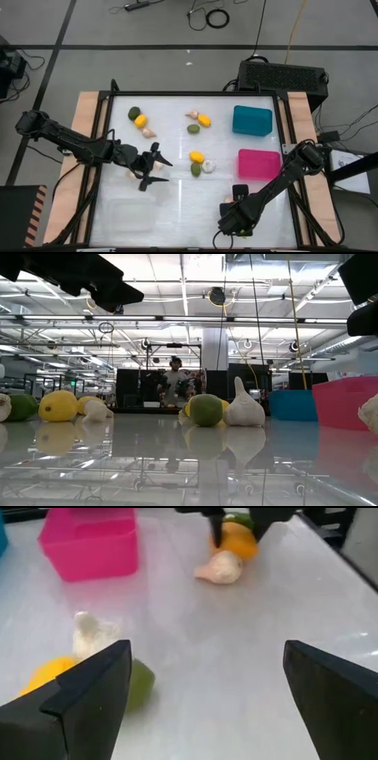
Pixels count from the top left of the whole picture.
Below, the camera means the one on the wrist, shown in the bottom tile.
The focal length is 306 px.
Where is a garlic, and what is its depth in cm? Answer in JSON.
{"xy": [219, 570], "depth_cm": 37.7}
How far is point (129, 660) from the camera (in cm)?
10.0
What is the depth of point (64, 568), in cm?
40.2
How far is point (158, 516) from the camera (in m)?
0.545
